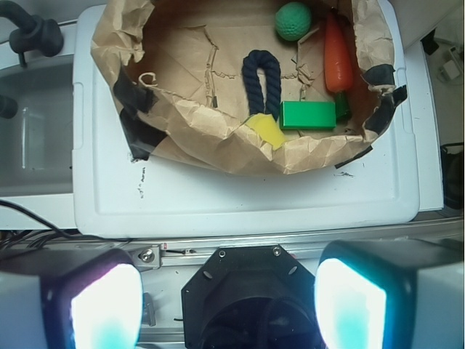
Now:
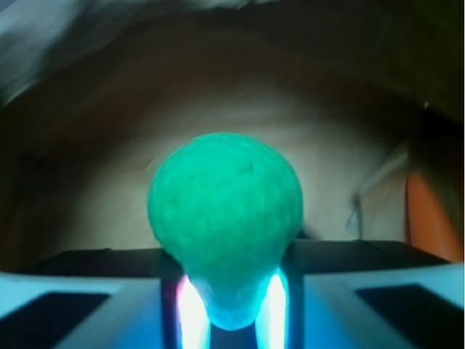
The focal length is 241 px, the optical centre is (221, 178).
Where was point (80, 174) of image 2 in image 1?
[160, 32]
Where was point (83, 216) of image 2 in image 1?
[165, 53]
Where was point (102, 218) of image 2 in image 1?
[175, 54]
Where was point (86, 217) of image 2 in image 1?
[167, 53]
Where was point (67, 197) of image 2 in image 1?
[154, 44]
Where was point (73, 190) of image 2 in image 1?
[157, 40]
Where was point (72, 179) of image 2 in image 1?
[156, 34]
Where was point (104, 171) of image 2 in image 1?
[173, 31]
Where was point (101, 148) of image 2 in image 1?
[172, 18]
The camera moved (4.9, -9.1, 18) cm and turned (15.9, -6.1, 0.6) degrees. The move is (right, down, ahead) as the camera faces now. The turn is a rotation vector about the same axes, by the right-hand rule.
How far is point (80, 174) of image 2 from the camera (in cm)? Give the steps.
Same point in image 1: (160, 32)
Lens distortion: small
Corrected for the turn = (160, 32) rotated by (-15.9, 6.1, -0.6) degrees = (191, 114)
Disparity in x = 191 - 80 = 111 px
Pixels from centre = 191 - 221 = -30 px
Depth = (focal length · move right - pixels from centre · move ahead) / disparity = (241 · 4.9 - (-30) · 18) / 111 = (1180.9 - (-540)) / 111 = 1720.9 / 111 = 15.5 cm
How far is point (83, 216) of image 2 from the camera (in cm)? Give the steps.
Same point in image 1: (165, 53)
Lens distortion: small
Corrected for the turn = (165, 53) rotated by (-15.9, 6.1, -0.6) degrees = (195, 131)
Disparity in x = 195 - 83 = 112 px
Pixels from centre = 195 - 221 = -26 px
Depth = (focal length · move right - pixels from centre · move ahead) / disparity = (241 · 4.9 - (-26) · 18) / 112 = (1180.9 - (-468)) / 112 = 1648.9 / 112 = 14.7 cm
